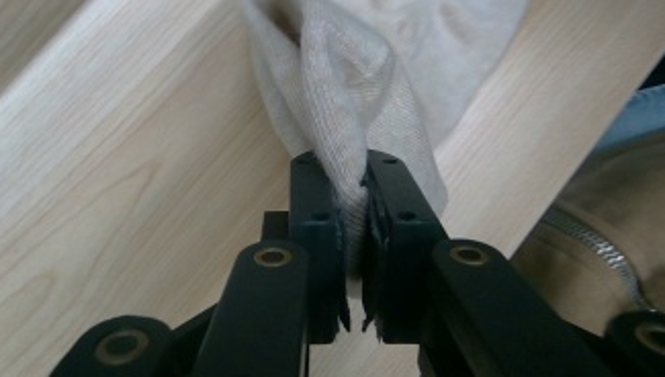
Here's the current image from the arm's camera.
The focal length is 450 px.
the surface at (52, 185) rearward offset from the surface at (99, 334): 7.9 cm
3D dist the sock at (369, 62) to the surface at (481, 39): 6.4 cm
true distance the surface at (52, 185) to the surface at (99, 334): 10.1 cm
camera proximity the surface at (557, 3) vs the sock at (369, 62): the sock at (369, 62)
